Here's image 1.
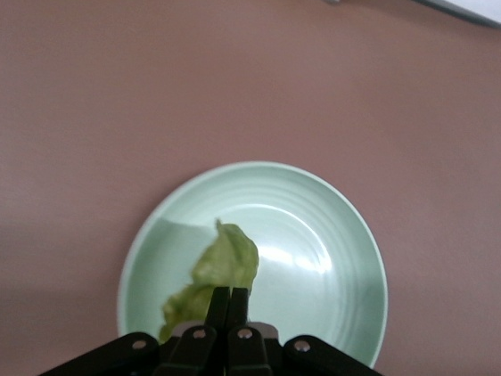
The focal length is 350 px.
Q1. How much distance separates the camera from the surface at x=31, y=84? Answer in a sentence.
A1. From where the picture was taken, the surface at x=31, y=84 is about 24.7 centimeters away.

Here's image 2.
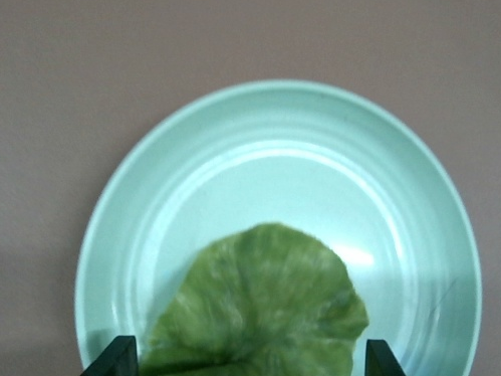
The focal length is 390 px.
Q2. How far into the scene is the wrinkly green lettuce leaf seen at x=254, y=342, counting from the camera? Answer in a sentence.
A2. The camera is separated from the wrinkly green lettuce leaf seen at x=254, y=342 by 18.1 centimeters.

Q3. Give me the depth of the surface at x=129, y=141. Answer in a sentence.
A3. The z-distance from the camera to the surface at x=129, y=141 is 19.8 centimeters.

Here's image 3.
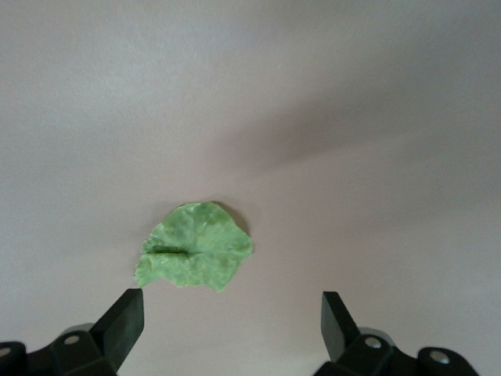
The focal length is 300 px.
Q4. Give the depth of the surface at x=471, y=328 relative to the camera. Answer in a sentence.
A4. The camera is separated from the surface at x=471, y=328 by 37.5 centimeters.

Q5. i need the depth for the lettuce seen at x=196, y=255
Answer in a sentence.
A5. Seen from the camera, the lettuce seen at x=196, y=255 lies at a depth of 32.5 centimeters.

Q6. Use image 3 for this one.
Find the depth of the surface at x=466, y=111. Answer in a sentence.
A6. Relative to the camera, the surface at x=466, y=111 sits at a depth of 26.0 centimeters.

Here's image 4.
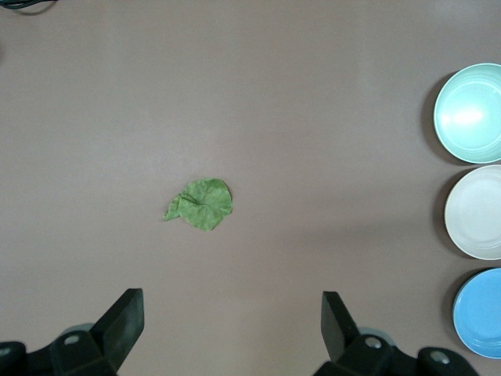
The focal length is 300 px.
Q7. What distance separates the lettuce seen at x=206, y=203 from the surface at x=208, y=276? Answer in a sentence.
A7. Measured point to point, the lettuce seen at x=206, y=203 and the surface at x=208, y=276 are 15.6 centimeters apart.

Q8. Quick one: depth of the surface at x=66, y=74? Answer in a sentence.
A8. The camera's distance to the surface at x=66, y=74 comes out to 62.2 centimeters.

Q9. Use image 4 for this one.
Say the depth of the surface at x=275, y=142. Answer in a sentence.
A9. The surface at x=275, y=142 lies at roughly 63.1 centimeters from the camera.

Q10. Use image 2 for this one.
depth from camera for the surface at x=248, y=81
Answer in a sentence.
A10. As far as I can tell, the surface at x=248, y=81 is 21.9 centimeters from the camera.

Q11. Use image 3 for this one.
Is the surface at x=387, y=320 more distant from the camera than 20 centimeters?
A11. Yes.

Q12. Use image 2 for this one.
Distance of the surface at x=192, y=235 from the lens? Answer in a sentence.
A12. Looking through the camera, the surface at x=192, y=235 is about 19.0 centimeters away.

